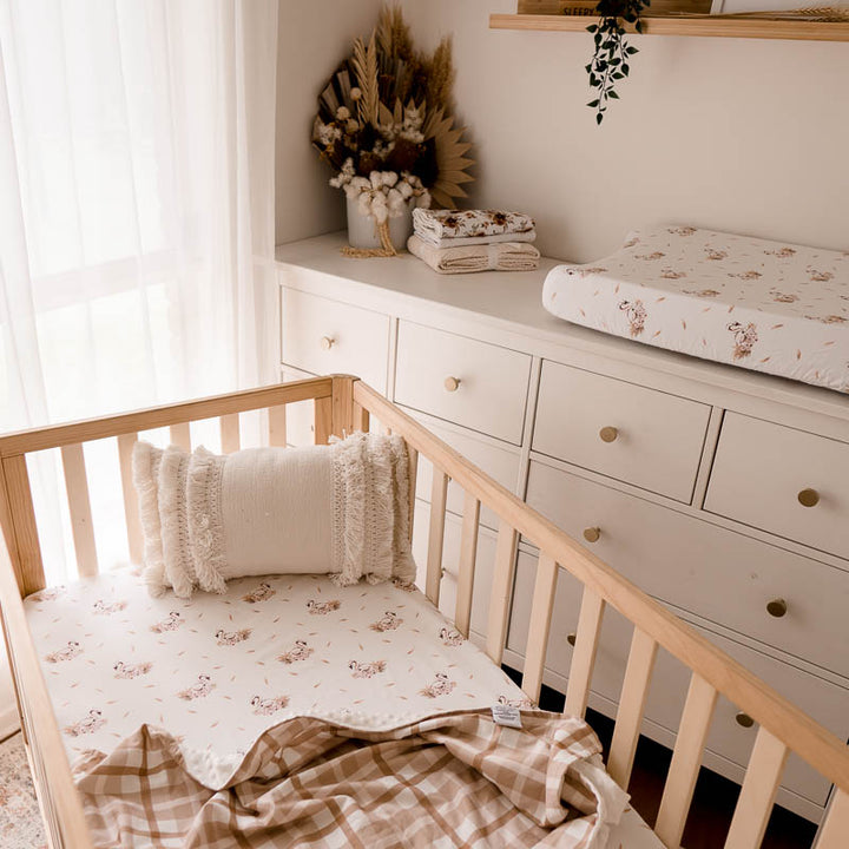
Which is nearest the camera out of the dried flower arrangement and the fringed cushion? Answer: the fringed cushion
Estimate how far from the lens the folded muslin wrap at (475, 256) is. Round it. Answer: approx. 2.9 m
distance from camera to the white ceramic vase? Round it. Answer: approx. 3.0 m
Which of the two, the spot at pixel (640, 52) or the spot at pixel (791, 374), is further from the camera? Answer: the spot at pixel (640, 52)
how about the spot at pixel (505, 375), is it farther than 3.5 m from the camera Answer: nope
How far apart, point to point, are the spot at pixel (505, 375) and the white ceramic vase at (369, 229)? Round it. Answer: approx. 0.6 m
